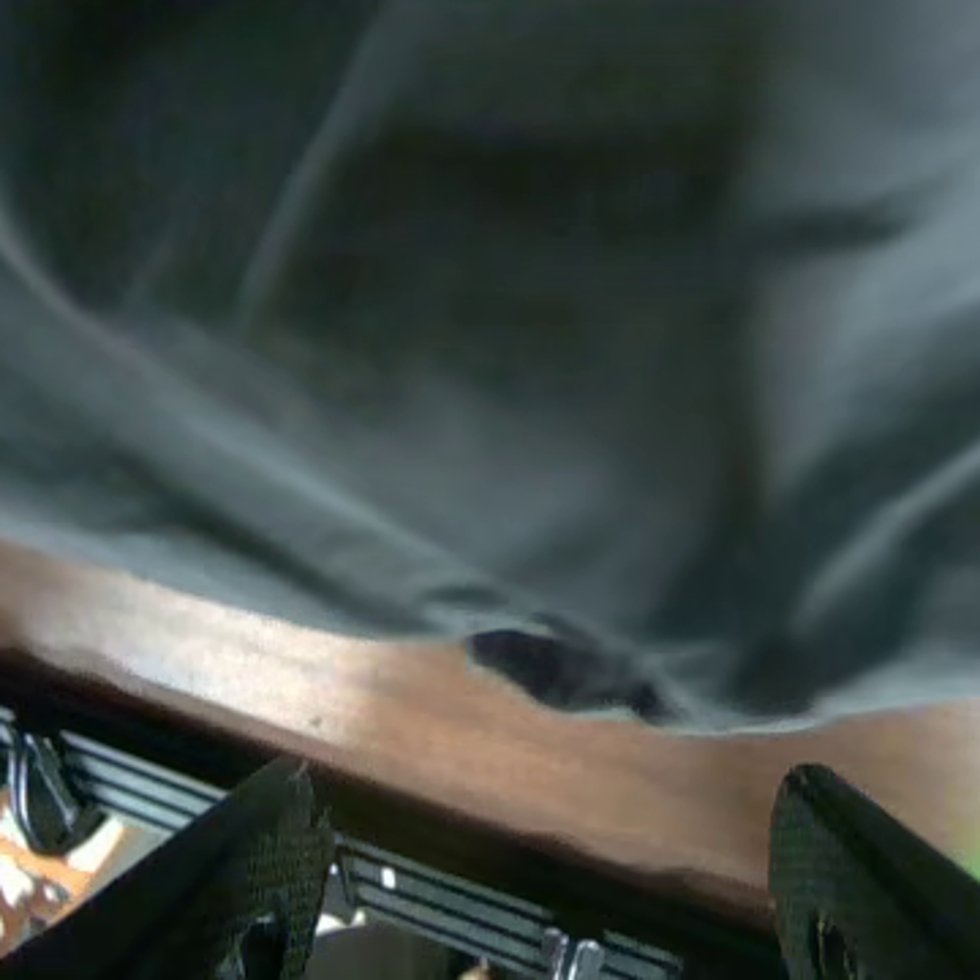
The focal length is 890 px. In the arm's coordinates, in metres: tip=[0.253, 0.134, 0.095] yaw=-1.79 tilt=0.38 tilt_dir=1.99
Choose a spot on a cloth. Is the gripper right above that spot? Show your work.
Cloth: pixel (611, 328)
Spot straight below the gripper: (714, 350)
Offset right in the image ~ -0.018 m
Offset up in the image ~ 0.009 m
Image right, in the arm's axes = (cos(yaw), sin(yaw)) = (cos(-1.79), sin(-1.79)) = (-0.217, -0.976)
Image up, in the arm's axes = (-sin(yaw), cos(yaw)) = (0.976, -0.217)
Move = offset right * image right + offset up * image up = -0.018 * (-0.217, -0.976) + 0.009 * (0.976, -0.217) = (0.013, 0.016) m
Goal = tip + move = (0.253, 0.134) + (0.013, 0.016) = (0.266, 0.150) m
Length of the move = sqrt(0.013**2 + 0.016**2) = 0.021 m
Lined up (within 0.02 m)? 0.021 >= 0.02, so no
